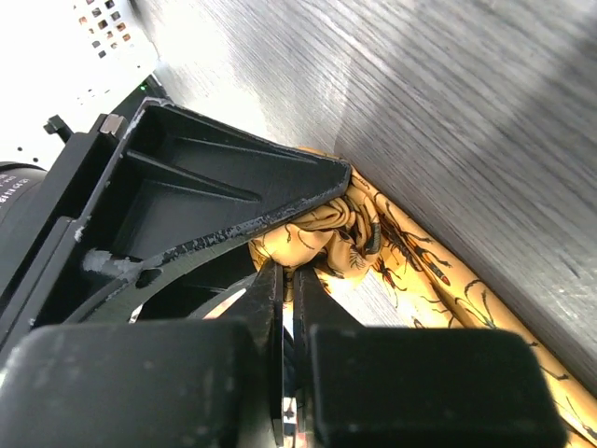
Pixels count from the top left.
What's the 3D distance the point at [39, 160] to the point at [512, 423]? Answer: 49.1 cm
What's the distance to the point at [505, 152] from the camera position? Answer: 7.9 cm
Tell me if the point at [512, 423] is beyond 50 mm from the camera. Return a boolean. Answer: false
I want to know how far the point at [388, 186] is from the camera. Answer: 12.8 cm
